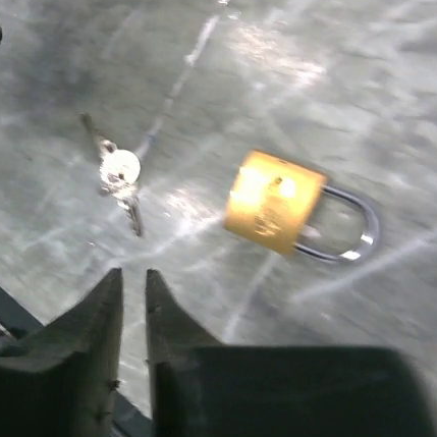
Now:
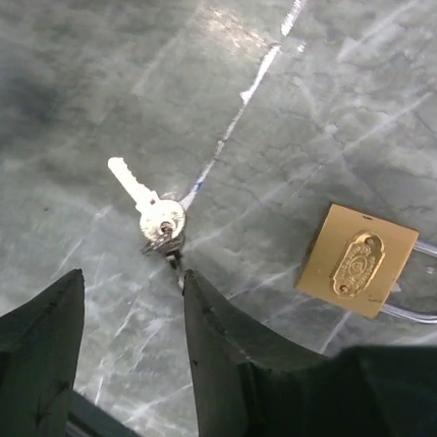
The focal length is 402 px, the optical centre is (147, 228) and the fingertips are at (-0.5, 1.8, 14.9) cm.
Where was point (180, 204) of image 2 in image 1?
[135, 154]
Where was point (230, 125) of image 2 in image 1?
[176, 84]
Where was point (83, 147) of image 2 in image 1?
[60, 104]
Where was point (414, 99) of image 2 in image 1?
[327, 59]
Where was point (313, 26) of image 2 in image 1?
out of view
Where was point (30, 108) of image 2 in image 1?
[21, 72]
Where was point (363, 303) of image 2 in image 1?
[283, 246]
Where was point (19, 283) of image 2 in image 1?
[4, 225]
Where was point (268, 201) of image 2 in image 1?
[206, 151]
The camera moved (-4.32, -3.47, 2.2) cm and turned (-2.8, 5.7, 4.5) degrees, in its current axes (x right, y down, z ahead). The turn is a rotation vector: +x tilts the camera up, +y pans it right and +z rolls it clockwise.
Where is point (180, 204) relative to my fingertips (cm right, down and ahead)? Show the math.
In image 1: (135, 154)
Lens distortion: small
With the camera's turn undone = (135, 154) rotated by (2.8, -5.7, -4.5) degrees = (88, 136)
Disparity in x = 88 - 180 = -92 px
Pixels from centre = 88 - 147 = -59 px
Depth = (focal length * move right - pixels from centre * move ahead) / disparity = (402 * (-4.32) - (-59) * 2.2) / (-92) = (-1736.64 - (-129.8)) / (-92) = -1606.84 / (-92) = 17.5 cm
Right of the camera = (x - centre x) * depth / focal length = (180 - 147) * 17.5 / 402 = 1.4 cm
Down from the camera = (y - centre y) * depth / focal length = (204 - 228) * 17.5 / 402 = -1.0 cm
Offset = (right, down, depth) - fingertips = (1.4, -1.0, 17.5) - (-0.5, 1.8, 14.9) = (1.9, -2.8, 2.6) cm
Would the fingertips close on that exact spot? no
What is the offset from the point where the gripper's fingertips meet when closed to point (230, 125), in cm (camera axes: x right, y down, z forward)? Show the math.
In image 1: (176, 84)
Lens distortion: small
With the camera's turn undone = (176, 84) rotated by (2.8, -5.7, -4.5) degrees = (124, 61)
Disparity in x = 124 - 230 = -106 px
Pixels from centre = 124 - 147 = -23 px
Depth = (focal length * move right - pixels from centre * move ahead) / disparity = (402 * (-4.32) - (-23) * 2.2) / (-106) = (-1736.64 - (-50.6)) / (-106) = -1686.04 / (-106) = 15.9 cm
Right of the camera = (x - centre x) * depth / focal length = (230 - 147) * 15.9 / 402 = 3.3 cm
Down from the camera = (y - centre y) * depth / focal length = (125 - 228) * 15.9 / 402 = -4.1 cm
Offset = (right, down, depth) - fingertips = (3.3, -4.1, 15.9) - (-0.5, 1.8, 14.9) = (3.8, -5.9, 1.0) cm
Would the fingertips close on that exact spot? no
